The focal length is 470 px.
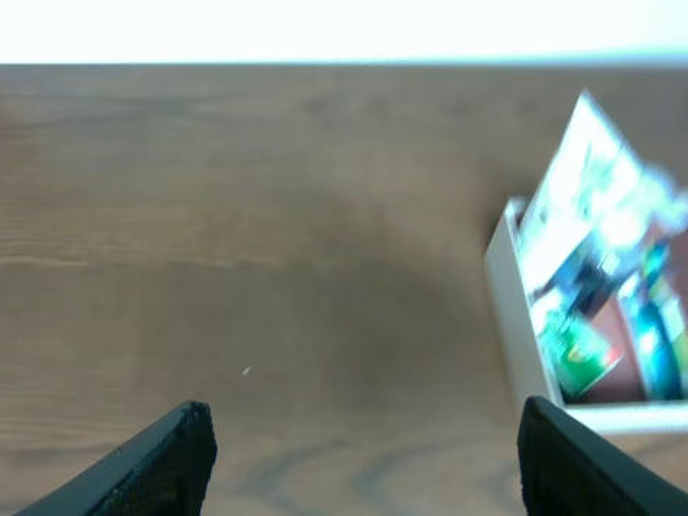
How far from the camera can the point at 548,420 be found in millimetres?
81

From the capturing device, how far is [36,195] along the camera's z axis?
22.66 inches

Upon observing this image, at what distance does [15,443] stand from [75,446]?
0.056 m

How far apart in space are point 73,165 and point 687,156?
0.778 m

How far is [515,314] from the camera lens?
1.356 feet

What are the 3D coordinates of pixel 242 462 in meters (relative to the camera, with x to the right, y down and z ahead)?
(-0.089, 0.179, 0.409)

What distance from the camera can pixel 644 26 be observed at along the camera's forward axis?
2.043 ft

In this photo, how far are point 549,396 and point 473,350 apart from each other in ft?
0.366

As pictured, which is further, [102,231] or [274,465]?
[102,231]

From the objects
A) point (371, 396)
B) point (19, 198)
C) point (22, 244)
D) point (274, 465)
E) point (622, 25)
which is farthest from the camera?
point (622, 25)

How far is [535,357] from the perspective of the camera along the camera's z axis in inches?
14.42

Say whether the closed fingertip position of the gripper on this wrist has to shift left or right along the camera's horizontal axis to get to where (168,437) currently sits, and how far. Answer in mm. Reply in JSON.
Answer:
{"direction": "left", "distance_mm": 30}

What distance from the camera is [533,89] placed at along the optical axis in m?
0.642

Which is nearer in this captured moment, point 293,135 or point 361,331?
point 361,331

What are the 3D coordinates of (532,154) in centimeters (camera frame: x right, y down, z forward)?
(23.8, -13.1, 58.2)

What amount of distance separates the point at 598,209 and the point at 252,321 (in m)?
0.329

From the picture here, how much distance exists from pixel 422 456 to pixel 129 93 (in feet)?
2.012

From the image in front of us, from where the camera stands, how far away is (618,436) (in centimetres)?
40.6

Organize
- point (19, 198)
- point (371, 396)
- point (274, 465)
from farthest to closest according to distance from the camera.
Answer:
point (19, 198), point (371, 396), point (274, 465)

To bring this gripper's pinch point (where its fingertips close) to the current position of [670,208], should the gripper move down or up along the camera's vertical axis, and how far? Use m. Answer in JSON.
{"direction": "up", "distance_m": 0.070}

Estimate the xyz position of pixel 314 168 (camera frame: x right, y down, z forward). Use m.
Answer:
(-0.036, -0.112, 0.582)

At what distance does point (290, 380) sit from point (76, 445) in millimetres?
198

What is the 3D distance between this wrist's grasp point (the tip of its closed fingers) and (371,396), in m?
0.353

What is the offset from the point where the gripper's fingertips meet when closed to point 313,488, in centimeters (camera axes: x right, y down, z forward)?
(-2.7, 16.2, 30.1)

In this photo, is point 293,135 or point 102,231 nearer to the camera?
point 102,231

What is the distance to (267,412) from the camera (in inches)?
16.94

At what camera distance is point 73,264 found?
521 mm
